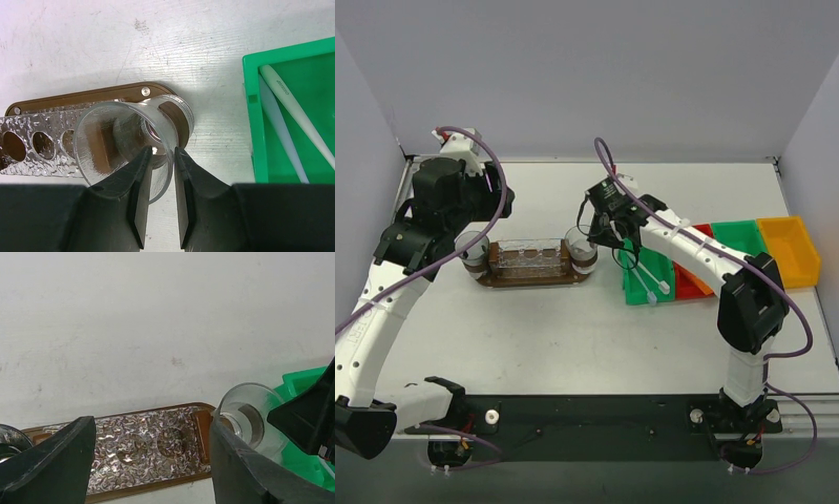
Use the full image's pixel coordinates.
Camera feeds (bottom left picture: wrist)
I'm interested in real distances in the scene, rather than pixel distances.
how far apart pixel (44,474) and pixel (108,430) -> around 285 millimetres
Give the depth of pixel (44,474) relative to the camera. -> around 91 millimetres
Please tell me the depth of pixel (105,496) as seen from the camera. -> around 415 millimetres
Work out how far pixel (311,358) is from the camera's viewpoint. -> around 580 millimetres
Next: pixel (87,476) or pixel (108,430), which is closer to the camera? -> pixel (87,476)
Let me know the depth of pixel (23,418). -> around 443 millimetres
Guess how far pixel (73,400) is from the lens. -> around 465 millimetres
